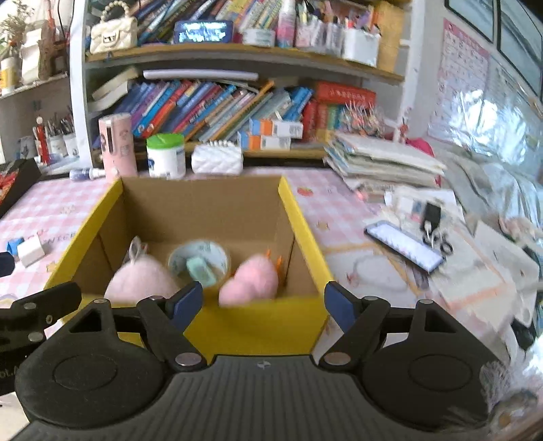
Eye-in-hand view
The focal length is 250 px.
Which one is less deep in the scene, pixel (x=290, y=87) or the lit phone at (x=403, y=244)? -> the lit phone at (x=403, y=244)
Which sits in front relative to the camera, pixel (x=403, y=317) or pixel (x=60, y=247)? -> pixel (x=403, y=317)
Which sits in front relative to the camera, pixel (x=453, y=129) or pixel (x=260, y=100)? -> pixel (x=260, y=100)
